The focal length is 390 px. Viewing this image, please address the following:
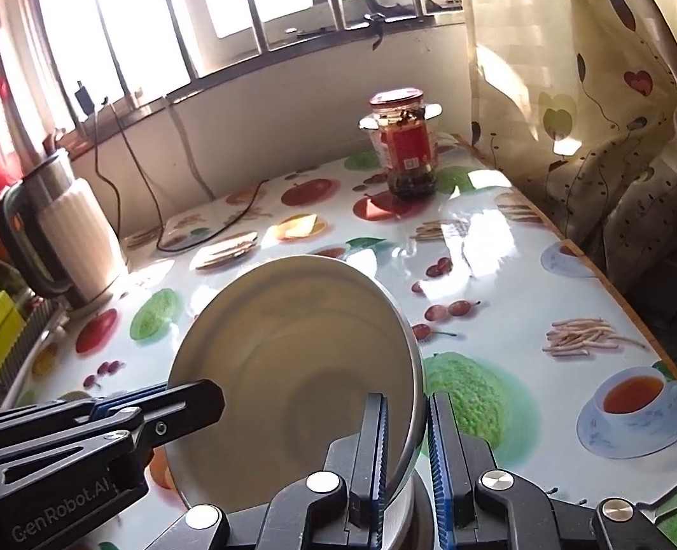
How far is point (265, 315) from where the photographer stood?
16.4 cm

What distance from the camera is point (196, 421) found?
138 mm

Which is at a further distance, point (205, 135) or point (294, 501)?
point (205, 135)

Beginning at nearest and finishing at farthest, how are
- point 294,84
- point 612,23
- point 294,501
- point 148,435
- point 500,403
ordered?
point 294,501
point 148,435
point 500,403
point 612,23
point 294,84

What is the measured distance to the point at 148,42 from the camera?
0.58m

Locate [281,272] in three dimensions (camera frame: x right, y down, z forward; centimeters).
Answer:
(-2.3, -0.1, 15.7)

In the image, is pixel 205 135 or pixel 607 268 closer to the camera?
pixel 607 268

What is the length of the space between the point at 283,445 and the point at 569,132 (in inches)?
20.86

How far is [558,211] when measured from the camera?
0.52 metres

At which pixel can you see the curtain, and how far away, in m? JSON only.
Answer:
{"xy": [613, 93], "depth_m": 0.438}

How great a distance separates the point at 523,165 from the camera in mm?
547

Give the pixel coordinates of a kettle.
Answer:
(65,233)

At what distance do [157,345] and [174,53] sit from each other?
53.5 cm

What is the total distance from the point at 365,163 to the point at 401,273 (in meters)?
0.32

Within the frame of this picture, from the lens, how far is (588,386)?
0.719 ft

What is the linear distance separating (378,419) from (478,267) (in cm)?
28.0

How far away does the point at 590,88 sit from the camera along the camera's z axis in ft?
1.46

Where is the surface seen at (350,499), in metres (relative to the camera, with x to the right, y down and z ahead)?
(0.001, 0.047, 0.072)

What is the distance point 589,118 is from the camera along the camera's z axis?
444 millimetres
